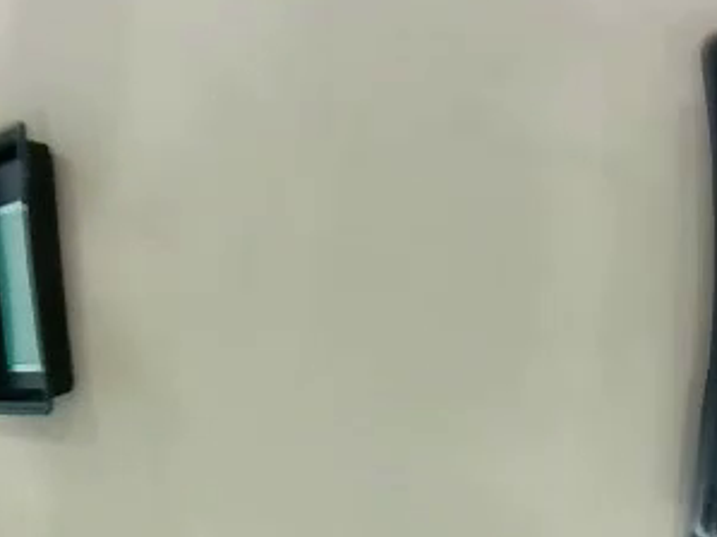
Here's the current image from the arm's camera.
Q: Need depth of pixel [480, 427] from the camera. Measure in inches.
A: Depth: 14.6 in.
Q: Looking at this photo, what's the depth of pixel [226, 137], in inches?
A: Close to 17.8 in.
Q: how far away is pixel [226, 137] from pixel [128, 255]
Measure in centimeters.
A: approx 10.3 cm
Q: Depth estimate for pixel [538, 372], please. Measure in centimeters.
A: Close to 35.4 cm.
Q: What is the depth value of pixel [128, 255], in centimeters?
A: Approximately 49.9 cm.
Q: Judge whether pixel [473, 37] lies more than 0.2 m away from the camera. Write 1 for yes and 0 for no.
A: 1
